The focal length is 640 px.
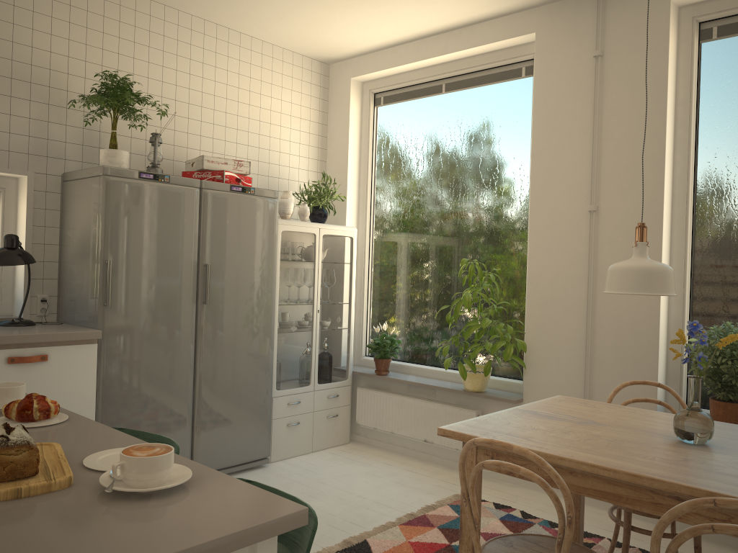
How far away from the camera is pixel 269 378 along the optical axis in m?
4.04

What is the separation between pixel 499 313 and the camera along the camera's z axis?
4.19 meters

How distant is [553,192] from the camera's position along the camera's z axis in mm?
3763

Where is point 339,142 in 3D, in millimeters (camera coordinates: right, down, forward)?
(-227, -1004, 4977)

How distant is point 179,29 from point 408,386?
9.20ft

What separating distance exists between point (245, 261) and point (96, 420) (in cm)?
122

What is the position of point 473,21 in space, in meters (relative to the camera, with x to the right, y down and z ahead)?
(0.67, -1.61, 4.11)

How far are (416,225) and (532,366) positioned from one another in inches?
54.9

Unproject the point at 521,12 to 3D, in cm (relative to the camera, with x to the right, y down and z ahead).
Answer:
(94, -160, 393)

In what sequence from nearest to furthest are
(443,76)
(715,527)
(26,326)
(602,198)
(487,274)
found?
(715,527) < (26,326) < (602,198) < (487,274) < (443,76)

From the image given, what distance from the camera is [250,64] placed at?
14.8 ft

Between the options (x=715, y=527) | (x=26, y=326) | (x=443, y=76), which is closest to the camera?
(x=715, y=527)

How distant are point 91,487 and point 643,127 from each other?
3227mm

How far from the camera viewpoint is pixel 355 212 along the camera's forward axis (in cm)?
499

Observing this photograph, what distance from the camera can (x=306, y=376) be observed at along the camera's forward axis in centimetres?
436

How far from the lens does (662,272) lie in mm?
2035

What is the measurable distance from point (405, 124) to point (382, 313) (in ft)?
4.69

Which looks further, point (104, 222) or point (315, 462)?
point (315, 462)

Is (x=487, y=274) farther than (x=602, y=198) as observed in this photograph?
Yes

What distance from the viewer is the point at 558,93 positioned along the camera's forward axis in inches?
148

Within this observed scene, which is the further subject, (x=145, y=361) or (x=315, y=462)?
(x=315, y=462)

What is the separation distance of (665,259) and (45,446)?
3.08 m

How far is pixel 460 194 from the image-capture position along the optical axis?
4414 mm
